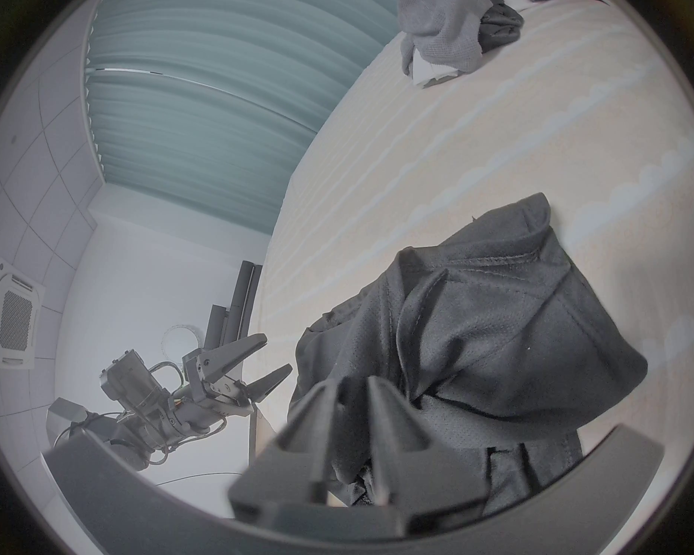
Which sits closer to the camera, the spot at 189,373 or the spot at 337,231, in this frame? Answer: The spot at 189,373.
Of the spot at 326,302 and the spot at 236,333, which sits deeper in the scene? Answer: The spot at 236,333.
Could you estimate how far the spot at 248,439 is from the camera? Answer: About 184.8 centimeters.
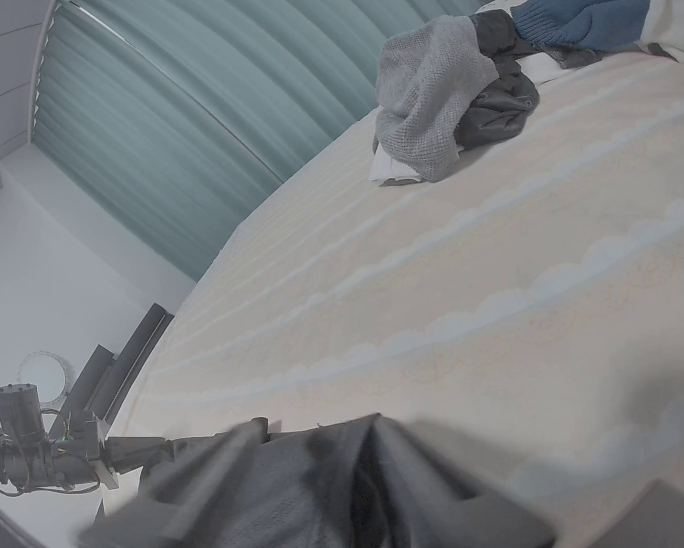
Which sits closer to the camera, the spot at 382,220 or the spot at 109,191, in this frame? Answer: The spot at 382,220.
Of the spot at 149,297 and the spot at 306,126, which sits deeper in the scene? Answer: The spot at 149,297.
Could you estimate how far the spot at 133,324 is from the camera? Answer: About 182.8 centimeters.
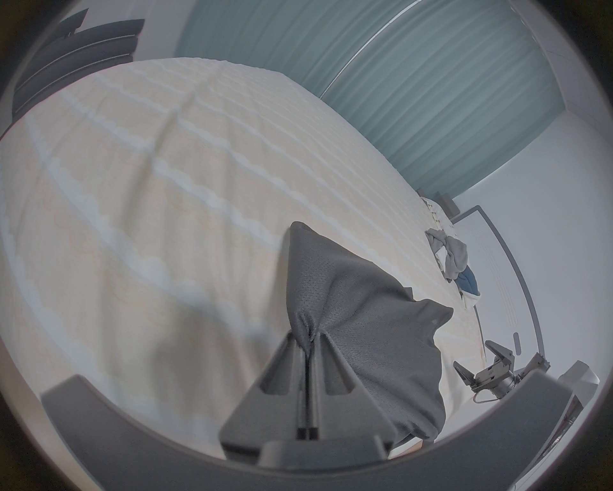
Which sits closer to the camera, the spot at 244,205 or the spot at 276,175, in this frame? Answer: The spot at 244,205.
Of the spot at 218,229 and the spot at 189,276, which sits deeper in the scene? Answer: The spot at 218,229.
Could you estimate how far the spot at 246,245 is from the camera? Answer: About 12.5 centimeters.
